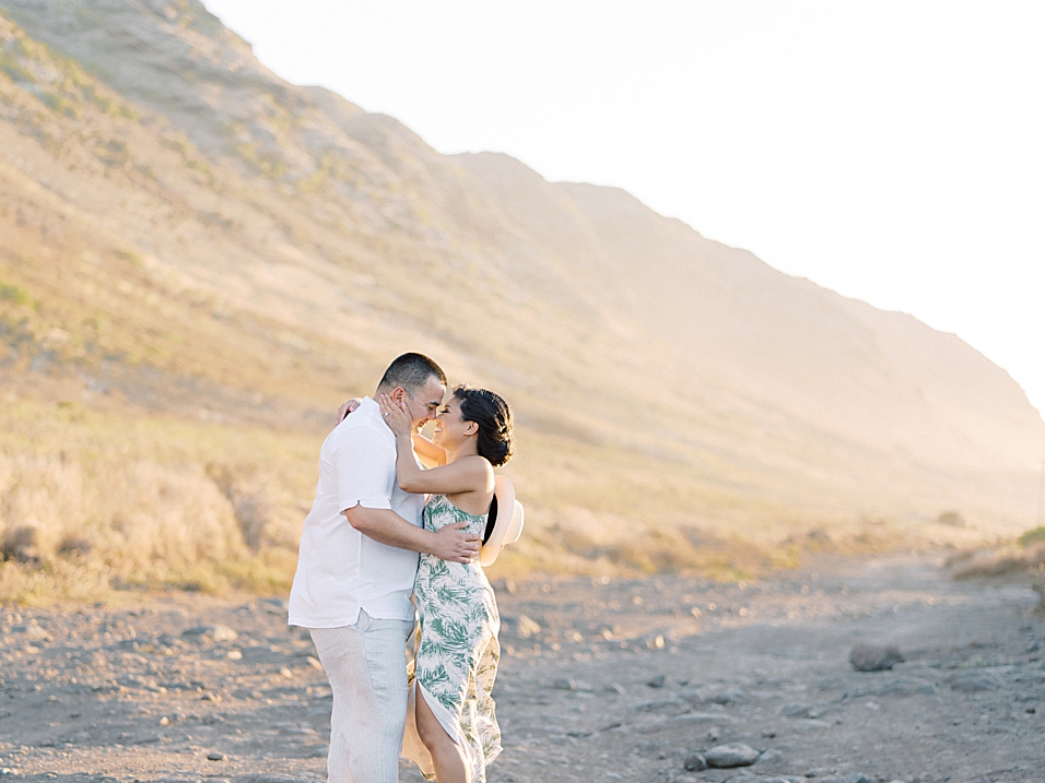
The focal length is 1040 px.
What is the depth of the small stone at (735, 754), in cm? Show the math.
Endpoints: (703, 757), (760, 753)
True span ≈ 39.9 cm
Span in pixels = √((760 − 703)² + (757 − 753)²) = 57 px
Distance = focal length × true span / span in pixels = 1040 × 39.9 / 57 = 728.0 cm
